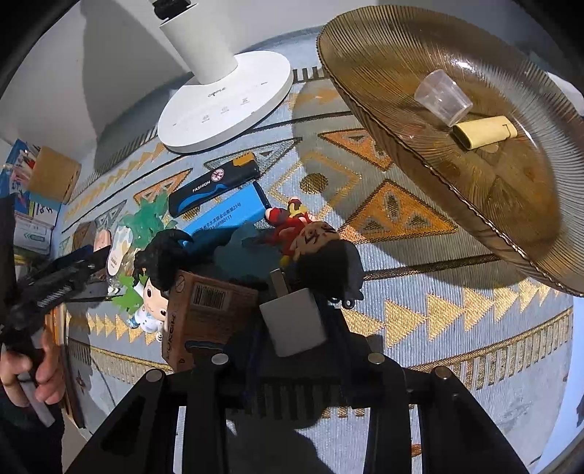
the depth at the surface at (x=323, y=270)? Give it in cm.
Along the camera's viewing axis, the surface at (x=323, y=270) is 10.7 centimeters out.
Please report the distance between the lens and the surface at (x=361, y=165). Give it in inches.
The z-distance from the camera to the surface at (x=361, y=165) is 5.6 inches.
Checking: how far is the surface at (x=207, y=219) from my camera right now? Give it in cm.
The distance from the camera to the surface at (x=207, y=219) is 14.6 centimeters.
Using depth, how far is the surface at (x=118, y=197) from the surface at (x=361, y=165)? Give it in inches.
Going straight from the surface at (x=118, y=197) to the surface at (x=361, y=165) covers 10.6 inches.
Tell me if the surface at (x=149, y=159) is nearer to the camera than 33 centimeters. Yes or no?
Yes.
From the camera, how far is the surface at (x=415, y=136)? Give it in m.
In camera coordinates, the surface at (x=415, y=136) has a depth of 0.133 meters.
